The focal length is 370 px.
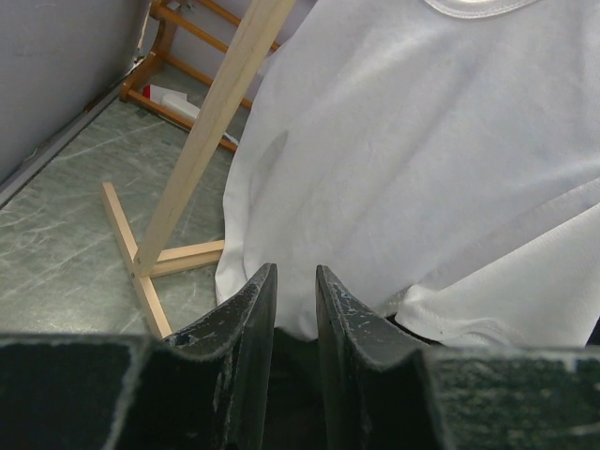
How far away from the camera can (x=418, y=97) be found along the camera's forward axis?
30.0 cm

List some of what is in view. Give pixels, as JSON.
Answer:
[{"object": "white t-shirt", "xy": [422, 169]}]

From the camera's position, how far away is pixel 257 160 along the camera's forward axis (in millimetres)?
485

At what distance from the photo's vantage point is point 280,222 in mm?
435

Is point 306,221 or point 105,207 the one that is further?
point 105,207

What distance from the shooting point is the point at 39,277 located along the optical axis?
15.23 inches

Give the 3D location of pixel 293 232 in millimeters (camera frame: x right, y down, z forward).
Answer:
(-6, 6, 399)

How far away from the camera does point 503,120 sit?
0.785 feet

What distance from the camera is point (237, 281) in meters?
0.50

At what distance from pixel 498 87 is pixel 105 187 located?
44.7 cm

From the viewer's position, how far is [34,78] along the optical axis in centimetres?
40.8

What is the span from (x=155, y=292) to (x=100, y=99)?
14.04 inches

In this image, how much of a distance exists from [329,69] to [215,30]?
0.39 m

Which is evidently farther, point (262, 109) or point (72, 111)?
point (72, 111)

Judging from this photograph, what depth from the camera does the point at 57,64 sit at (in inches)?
17.36

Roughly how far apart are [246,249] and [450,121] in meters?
0.31

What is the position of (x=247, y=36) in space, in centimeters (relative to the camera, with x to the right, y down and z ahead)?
(-3.3, -12.3, 23.4)
